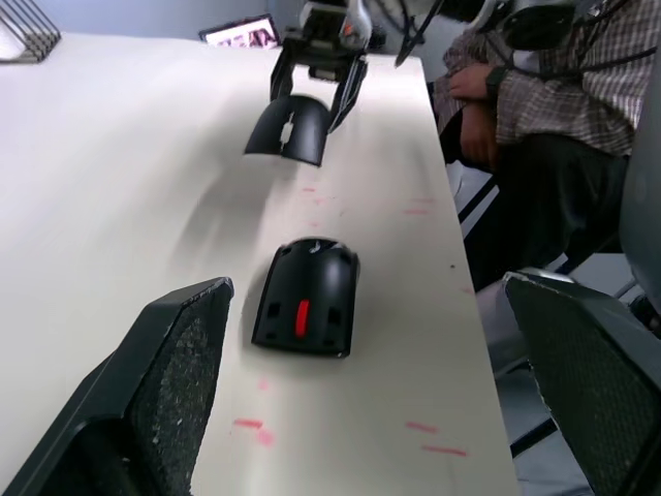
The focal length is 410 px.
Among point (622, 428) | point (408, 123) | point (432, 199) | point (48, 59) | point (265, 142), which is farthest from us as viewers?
point (48, 59)

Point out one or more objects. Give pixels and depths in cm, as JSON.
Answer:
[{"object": "seated person", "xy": [538, 114], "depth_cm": 76.5}]

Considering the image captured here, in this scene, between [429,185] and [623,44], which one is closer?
[429,185]

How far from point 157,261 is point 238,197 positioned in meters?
0.093

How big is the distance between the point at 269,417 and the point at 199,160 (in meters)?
0.273

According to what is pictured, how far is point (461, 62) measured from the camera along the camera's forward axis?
34.28 inches

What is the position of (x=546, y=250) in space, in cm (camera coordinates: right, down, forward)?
(43.6, 0.7, 81.0)

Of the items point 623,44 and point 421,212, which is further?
point 623,44

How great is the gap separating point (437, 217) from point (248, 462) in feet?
0.807

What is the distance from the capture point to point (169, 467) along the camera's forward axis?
0.065 metres

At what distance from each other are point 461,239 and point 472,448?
173mm

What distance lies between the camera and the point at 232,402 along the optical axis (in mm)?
211

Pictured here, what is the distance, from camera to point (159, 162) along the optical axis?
0.389 meters

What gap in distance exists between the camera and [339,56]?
35.7 centimetres

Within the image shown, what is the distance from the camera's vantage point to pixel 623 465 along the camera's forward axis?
0.208 feet

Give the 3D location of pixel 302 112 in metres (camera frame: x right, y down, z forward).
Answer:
(-0.022, -0.106, 0.318)

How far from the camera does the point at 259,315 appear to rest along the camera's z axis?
0.814ft

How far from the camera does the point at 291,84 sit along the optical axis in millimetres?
373
